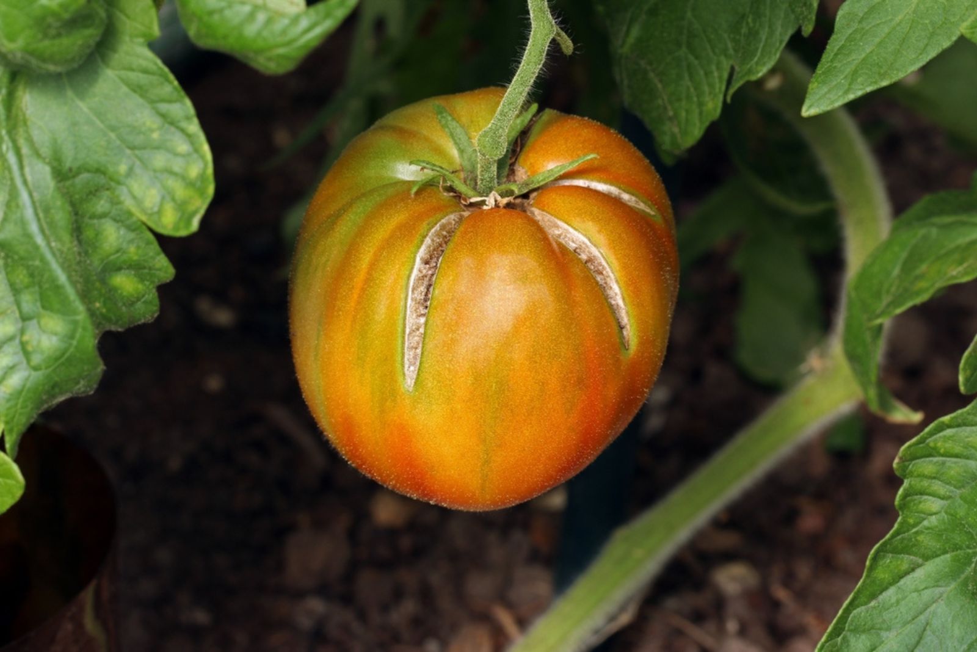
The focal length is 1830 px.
160 mm wide hole, the orange tomato located at <481, 306> pass or not Answer: yes
So how far away from us is the tomato calyx in this picture (mm)? Roughly is fine. Number only. Answer: 379
At what distance from the camera does the orange tomato located at <481, 306> appear (mm)? Roughly is fine. Number only. Answer: 352
